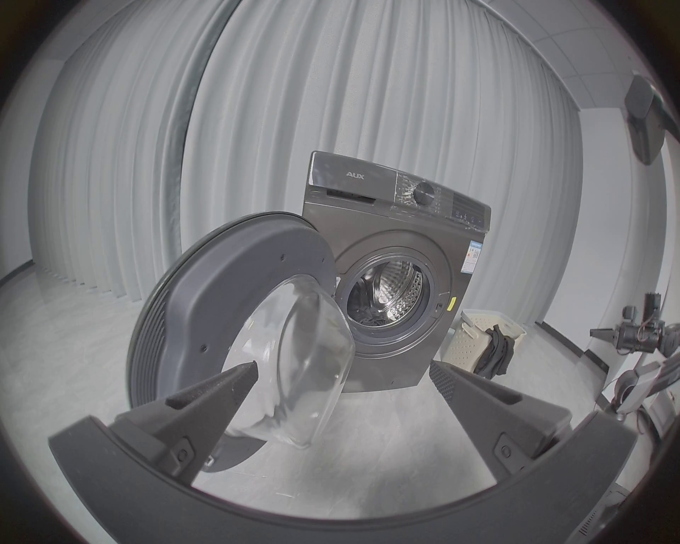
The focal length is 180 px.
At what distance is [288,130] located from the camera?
2.306 feet

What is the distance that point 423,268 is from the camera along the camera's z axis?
1.743 ft

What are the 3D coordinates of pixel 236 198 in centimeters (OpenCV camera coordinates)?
(-48.6, -34.3, 75.5)

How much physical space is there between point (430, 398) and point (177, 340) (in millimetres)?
992

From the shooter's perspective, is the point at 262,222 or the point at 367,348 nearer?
the point at 262,222

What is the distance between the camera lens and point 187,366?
0.12 metres

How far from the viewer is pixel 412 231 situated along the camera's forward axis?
0.49 m

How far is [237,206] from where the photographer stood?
2.523ft

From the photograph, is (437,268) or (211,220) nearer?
(437,268)

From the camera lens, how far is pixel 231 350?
0.530ft

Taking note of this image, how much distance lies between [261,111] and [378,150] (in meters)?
0.61

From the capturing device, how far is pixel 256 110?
616mm

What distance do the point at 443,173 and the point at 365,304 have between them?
811mm

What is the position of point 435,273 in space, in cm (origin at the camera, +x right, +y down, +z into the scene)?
(31.0, 0.7, 55.4)

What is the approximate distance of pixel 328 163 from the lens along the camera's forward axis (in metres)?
0.39

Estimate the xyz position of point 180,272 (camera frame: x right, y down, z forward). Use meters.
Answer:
(-0.129, 0.001, 0.120)

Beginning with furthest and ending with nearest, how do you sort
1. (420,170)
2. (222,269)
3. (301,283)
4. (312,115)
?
1. (420,170)
2. (312,115)
3. (301,283)
4. (222,269)

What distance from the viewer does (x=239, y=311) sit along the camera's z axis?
0.17 meters

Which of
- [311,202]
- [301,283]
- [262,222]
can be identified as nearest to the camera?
[262,222]

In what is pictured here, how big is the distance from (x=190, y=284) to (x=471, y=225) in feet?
2.17

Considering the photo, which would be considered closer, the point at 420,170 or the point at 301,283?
the point at 301,283

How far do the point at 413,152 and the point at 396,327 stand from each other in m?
0.89

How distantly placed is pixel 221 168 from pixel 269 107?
1.152ft
